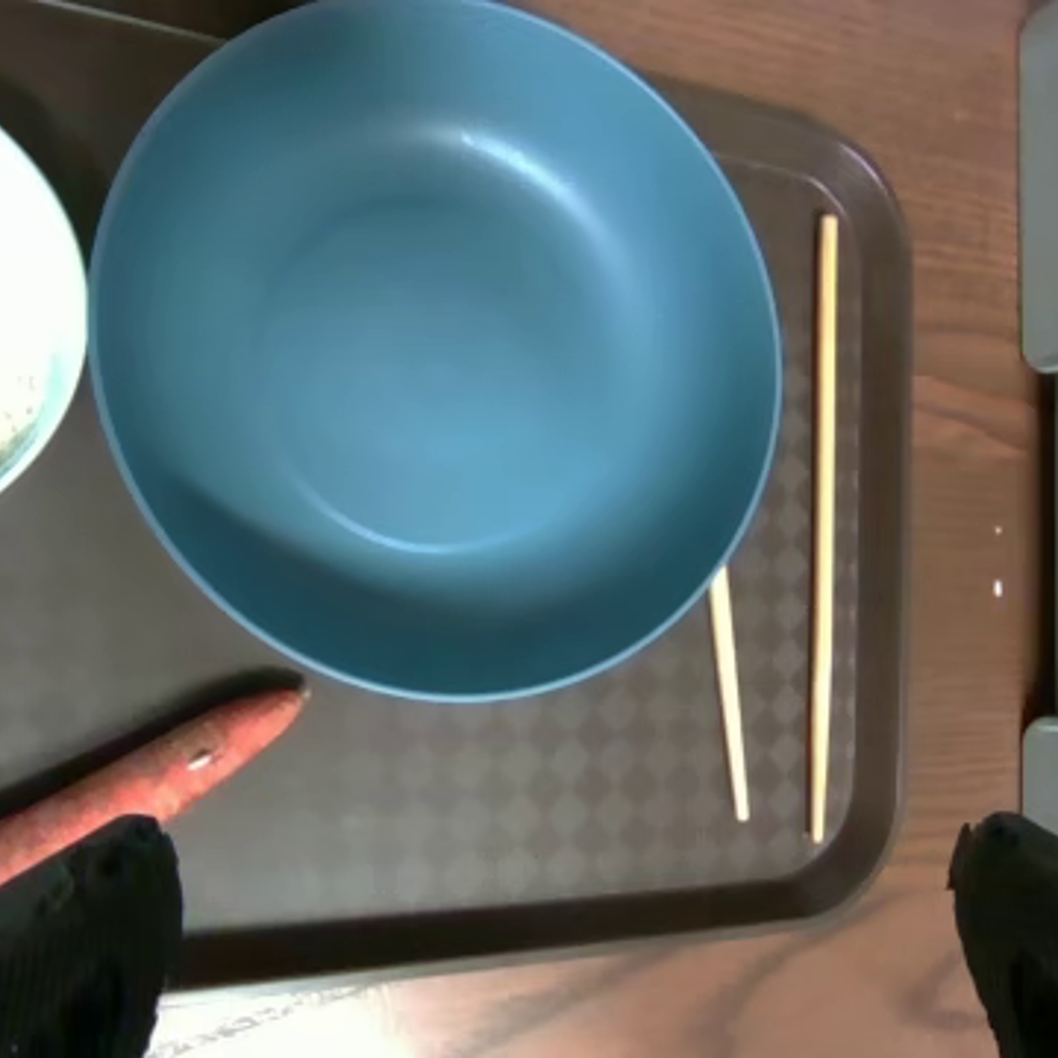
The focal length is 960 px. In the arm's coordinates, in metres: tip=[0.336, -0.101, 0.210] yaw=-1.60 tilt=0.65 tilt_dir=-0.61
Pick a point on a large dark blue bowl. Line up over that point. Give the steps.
Large dark blue bowl: pixel (442, 371)
Going straight down, the gripper lands at: (287, 689)
Error right in the picture ≈ 0.046 m
Error up in the picture ≈ 0.101 m
Picture right, in the arm's axes = (cos(yaw), sin(yaw)) = (cos(-1.60), sin(-1.60)) = (-0.029, -1.000)
Picture up, in the arm's axes = (-sin(yaw), cos(yaw)) = (1.000, -0.029)
Move = error right × picture right + error up × picture up = 0.046 × (-0.029, -1.000) + 0.101 × (1.000, -0.029) = (0.100, -0.049) m
Target = tip + move = (0.336, -0.101) + (0.100, -0.049) = (0.436, -0.150) m
Length of the move = √(0.100² + (-0.049)²) = 0.111 m
Already lined up (within 0.02 m)? 0.111 ≥ 0.02, so no
